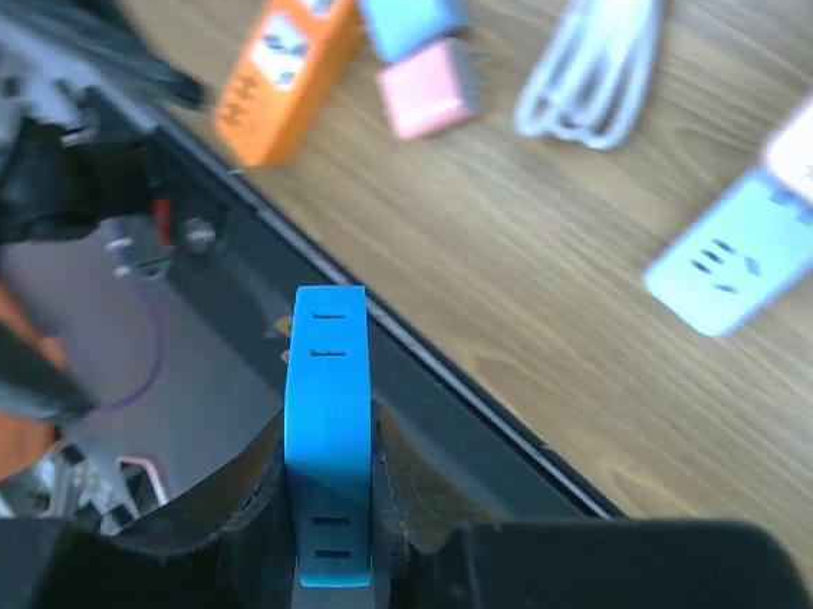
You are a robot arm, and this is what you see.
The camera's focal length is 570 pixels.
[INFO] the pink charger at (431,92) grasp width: 5.0 centimeters
